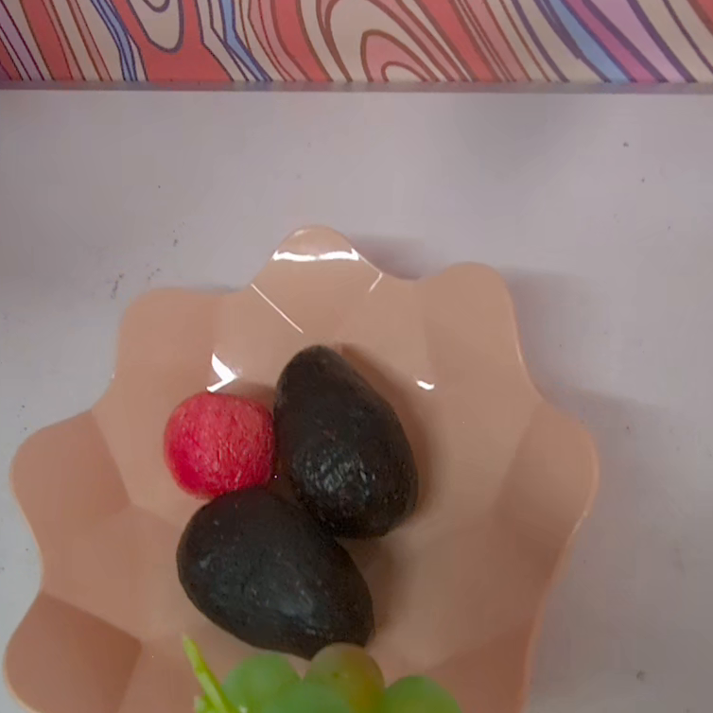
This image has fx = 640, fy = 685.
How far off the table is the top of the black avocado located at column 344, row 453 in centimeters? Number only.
5.9
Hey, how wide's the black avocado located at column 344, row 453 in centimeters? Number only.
5.6
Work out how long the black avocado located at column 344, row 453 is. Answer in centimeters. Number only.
8.5
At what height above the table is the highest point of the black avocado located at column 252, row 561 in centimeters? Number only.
6.0
